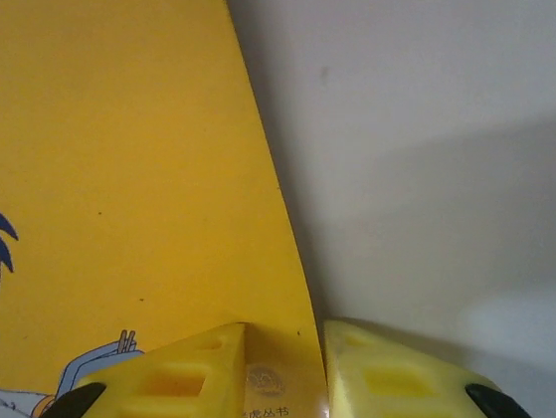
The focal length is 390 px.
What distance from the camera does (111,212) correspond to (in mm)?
87

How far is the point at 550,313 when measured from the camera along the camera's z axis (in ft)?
0.229

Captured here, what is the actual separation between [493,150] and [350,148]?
24 millimetres

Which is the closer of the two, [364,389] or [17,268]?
[364,389]

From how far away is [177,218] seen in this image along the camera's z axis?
0.280 ft

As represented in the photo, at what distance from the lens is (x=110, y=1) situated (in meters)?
0.073

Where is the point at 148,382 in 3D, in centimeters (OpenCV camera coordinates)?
(-2.3, 3.1, 6.9)

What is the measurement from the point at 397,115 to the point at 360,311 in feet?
0.145

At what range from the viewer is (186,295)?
9.0cm

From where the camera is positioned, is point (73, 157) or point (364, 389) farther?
point (73, 157)

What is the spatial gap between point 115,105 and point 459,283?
0.077 metres

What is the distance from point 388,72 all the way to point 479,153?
2.0 cm

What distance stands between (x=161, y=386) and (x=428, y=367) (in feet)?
0.160

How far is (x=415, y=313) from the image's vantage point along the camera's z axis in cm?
8.2

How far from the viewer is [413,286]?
7.9 cm

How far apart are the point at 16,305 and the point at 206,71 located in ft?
0.242

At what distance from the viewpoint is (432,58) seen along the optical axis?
0.061 m

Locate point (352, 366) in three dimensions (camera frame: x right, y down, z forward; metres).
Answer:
(0.013, 0.028, 0.070)

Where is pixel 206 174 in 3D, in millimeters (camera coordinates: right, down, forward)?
(-15, -7, 82)

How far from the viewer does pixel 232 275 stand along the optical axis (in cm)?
8.7
